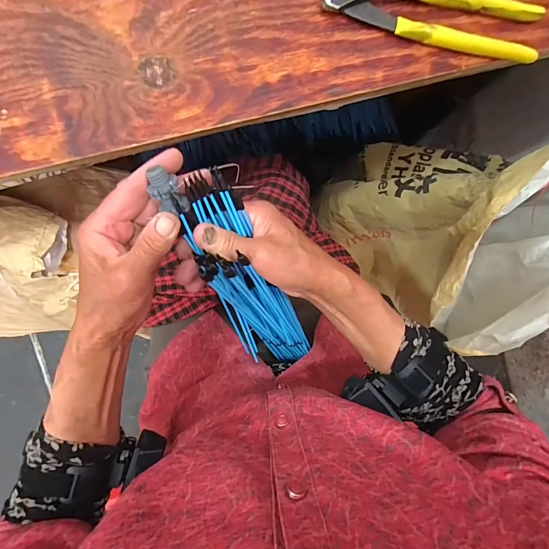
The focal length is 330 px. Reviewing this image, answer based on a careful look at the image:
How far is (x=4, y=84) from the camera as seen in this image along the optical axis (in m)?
0.31

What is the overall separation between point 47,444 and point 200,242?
0.21m

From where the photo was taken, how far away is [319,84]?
12.53 inches

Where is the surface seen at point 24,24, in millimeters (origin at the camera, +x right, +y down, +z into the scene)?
(-221, -220, 312)

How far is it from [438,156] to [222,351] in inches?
24.14

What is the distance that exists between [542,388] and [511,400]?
91.3 centimetres

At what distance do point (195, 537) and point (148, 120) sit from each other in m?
0.33

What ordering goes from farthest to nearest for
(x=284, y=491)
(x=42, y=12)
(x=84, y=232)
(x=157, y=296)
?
(x=157, y=296) → (x=42, y=12) → (x=84, y=232) → (x=284, y=491)

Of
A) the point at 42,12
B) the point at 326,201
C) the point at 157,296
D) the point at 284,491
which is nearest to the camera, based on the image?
the point at 284,491

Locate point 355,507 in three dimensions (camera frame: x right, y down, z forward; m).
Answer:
(0.050, 0.144, 0.199)

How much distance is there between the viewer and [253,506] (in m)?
0.21

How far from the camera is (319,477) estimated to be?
22.4cm

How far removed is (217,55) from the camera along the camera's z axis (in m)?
0.32

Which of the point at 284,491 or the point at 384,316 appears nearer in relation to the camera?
the point at 284,491

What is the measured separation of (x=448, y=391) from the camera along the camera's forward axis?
0.986 ft

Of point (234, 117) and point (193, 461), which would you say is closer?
point (193, 461)

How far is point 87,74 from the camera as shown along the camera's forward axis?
313 millimetres

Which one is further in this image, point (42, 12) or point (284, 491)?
point (42, 12)

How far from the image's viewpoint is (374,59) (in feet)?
1.06

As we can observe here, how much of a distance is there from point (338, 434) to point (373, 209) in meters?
0.54

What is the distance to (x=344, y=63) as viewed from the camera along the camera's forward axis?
319 mm

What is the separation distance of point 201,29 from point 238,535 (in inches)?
15.63

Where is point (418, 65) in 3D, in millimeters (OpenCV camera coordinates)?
(137, -197, 322)
